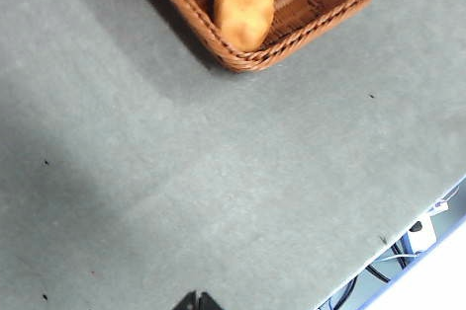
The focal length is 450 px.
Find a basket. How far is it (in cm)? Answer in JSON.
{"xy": [312, 6], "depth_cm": 50.8}
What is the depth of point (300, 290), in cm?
41.6
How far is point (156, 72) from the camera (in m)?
0.463
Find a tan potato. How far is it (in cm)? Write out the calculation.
Pixel: (243, 1)
Opposite edges: (215, 15), (272, 15)
Apparent size = 272 − 215 = 57 px
Physical size ≈ 5.6 cm
Depth = focal length × physical size ÷ apparent size = 450 × 5.6 ÷ 57 = 44.2 cm
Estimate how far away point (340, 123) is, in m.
0.480
